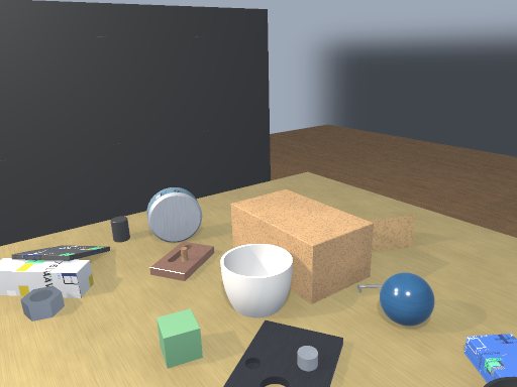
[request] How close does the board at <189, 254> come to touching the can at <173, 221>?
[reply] 0.019 m.
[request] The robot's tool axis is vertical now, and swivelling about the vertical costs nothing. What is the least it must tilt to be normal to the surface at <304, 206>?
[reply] 0°.
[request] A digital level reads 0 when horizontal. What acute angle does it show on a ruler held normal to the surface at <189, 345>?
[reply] 0°.
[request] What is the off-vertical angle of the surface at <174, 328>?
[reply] 90°.
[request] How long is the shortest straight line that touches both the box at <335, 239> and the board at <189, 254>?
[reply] 0.029 m.
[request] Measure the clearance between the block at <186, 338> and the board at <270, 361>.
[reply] 0.040 m.
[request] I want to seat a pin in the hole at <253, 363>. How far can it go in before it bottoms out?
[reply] 0.006 m.
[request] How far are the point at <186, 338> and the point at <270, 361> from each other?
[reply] 0.083 m.
